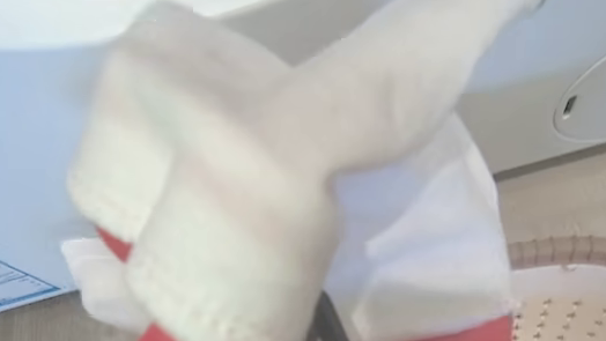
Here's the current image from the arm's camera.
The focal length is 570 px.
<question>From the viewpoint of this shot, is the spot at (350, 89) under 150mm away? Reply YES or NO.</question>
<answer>YES</answer>
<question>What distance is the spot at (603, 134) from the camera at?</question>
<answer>37.2cm</answer>
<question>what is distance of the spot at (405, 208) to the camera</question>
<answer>11.3cm</answer>
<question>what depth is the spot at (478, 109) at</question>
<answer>31.9cm</answer>
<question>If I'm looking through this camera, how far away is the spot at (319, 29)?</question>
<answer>24.7cm</answer>
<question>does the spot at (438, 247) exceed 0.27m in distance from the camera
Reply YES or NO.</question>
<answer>NO</answer>
